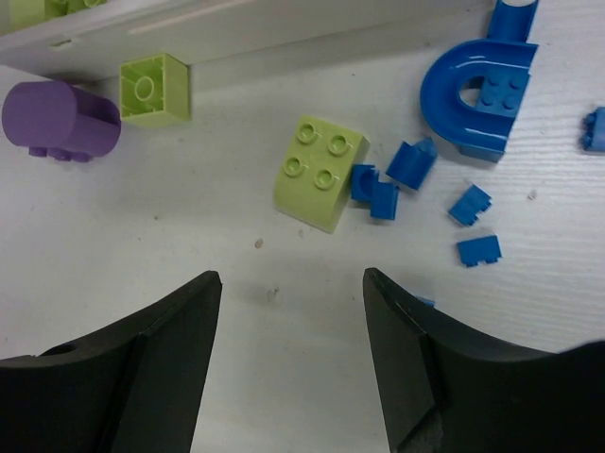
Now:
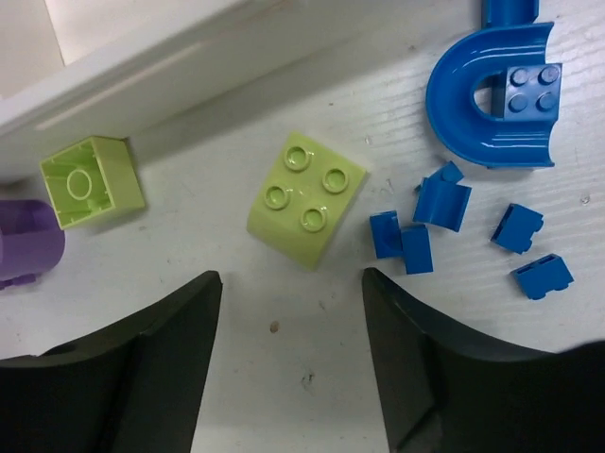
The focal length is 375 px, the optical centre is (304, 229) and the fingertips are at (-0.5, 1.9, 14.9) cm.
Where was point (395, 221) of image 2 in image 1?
[372, 172]
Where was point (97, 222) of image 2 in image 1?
[148, 125]
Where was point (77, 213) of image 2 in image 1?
[136, 110]
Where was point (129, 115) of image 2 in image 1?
[195, 43]
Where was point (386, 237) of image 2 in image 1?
[361, 182]
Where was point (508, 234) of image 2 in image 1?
[460, 208]
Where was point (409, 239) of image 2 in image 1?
[380, 189]
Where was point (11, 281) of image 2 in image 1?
[71, 154]
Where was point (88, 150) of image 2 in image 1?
[158, 64]
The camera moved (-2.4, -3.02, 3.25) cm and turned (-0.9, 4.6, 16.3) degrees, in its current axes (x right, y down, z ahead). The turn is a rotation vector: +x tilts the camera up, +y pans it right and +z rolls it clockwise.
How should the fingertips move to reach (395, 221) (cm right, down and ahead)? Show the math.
Match in image 1: (372, 172)
Lens distortion: small
Without the rotation = (372, 172) rotated by (0.9, -4.6, -16.3) degrees = (322, 154)
Parallax in x = 322 − 395 = -73 px
Pixels from centre = 322 − 304 = 18 px
Depth = (focal length × move right − pixels from centre × move ahead) / parallax = (375 × (-2.4) − 18 × 3.25) / (-73) = (-900 − 58.5) / (-73) = -958.5 / (-73) = 13.1 cm
Right of the camera = (x − centre x) × depth / focal length = (395 − 304) × 13.1 / 375 = 3.2 cm
Down from the camera = (y − centre y) × depth / focal length = (221 − 229) × 13.1 / 375 = -0.3 cm
From the fingertips = (right, down, depth) − fingertips = (3.2, -0.3, 13.1) − (-0.5, 1.9, 14.9) = (3.7, -2.2, -1.8) cm
Between the fingers? no
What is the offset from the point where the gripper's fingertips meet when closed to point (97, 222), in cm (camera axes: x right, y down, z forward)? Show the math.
Match in image 1: (148, 125)
Lens distortion: small
Without the rotation = (148, 125) rotated by (0.9, -4.6, -16.3) degrees = (86, 169)
Parallax in y = 169 − 222 = -53 px
Pixels from centre = 169 − 229 = -60 px
Depth = (focal length × move down − pixels from centre × move ahead) / parallax = (375 × (-3.02) − (-60) × 3.25) / (-53) = (-1132.5 − (-195)) / (-53) = -937.5 / (-53) = 17.7 cm
Right of the camera = (x − centre x) × depth / focal length = (97 − 304) × 17.7 / 375 = -9.8 cm
Down from the camera = (y − centre y) × depth / focal length = (222 − 229) × 17.7 / 375 = -0.3 cm
From the fingertips = (right, down, depth) − fingertips = (-9.8, -0.3, 17.7) − (-0.5, 1.9, 14.9) = (-9.3, -2.2, 2.8) cm
Between the fingers? no
